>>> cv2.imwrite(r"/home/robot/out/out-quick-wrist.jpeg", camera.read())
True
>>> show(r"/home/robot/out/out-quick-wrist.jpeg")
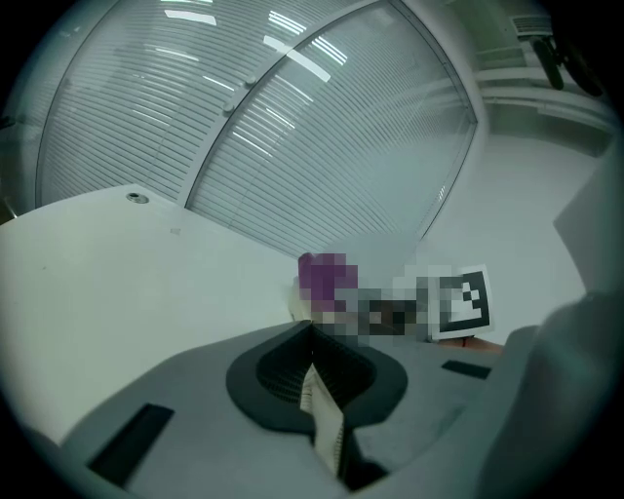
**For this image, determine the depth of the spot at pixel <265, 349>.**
That's 2.5 inches.

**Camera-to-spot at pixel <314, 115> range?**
I'd say 15.5 inches.

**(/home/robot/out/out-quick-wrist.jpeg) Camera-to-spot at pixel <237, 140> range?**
It's 14.4 inches away.

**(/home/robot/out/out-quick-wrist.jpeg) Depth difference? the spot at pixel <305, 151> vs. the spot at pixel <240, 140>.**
About 3.0 inches.

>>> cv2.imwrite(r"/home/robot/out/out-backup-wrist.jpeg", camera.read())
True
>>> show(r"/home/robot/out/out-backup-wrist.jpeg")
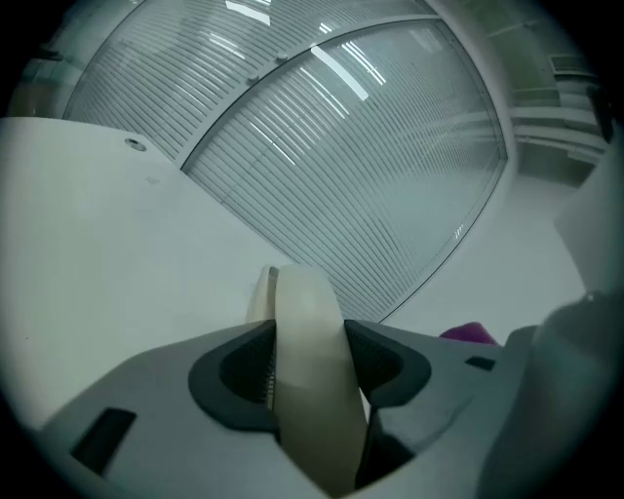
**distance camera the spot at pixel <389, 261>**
About 23.5 inches from the camera.

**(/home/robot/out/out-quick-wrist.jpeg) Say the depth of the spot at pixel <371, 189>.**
About 22.8 inches.

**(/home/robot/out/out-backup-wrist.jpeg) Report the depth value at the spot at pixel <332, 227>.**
19.3 inches or so.

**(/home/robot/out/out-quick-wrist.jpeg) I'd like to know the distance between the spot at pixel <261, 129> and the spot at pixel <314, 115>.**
Close to 7.1 inches.

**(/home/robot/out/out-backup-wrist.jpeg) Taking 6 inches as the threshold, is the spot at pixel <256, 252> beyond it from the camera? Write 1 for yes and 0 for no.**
1

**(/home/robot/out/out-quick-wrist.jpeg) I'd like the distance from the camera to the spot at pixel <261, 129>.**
14.6 inches.

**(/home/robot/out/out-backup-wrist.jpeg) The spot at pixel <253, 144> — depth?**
I'd estimate 13.8 inches.

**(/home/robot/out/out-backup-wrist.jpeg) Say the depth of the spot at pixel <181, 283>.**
Its depth is about 6.3 inches.

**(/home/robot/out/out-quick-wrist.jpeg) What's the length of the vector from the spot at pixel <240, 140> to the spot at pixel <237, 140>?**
Best guess: 0.4 inches.

